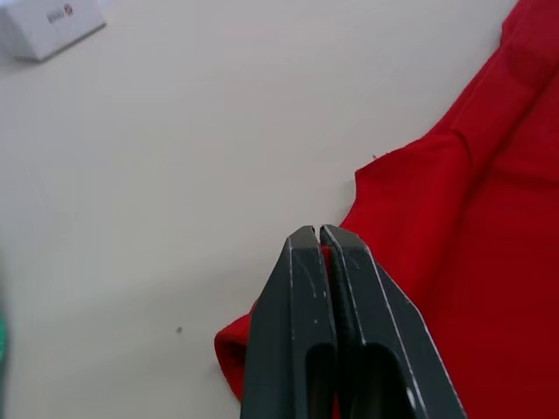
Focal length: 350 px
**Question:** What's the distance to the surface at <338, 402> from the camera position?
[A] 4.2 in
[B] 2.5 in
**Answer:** B

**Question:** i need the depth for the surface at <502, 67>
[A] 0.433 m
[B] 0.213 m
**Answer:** B

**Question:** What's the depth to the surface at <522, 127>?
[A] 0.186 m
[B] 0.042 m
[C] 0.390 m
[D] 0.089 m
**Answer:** A

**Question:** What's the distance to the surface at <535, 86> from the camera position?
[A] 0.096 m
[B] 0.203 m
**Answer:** B

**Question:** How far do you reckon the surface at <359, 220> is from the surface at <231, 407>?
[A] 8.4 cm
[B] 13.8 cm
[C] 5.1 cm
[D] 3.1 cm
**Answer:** A

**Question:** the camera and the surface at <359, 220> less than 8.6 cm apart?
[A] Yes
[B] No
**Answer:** B

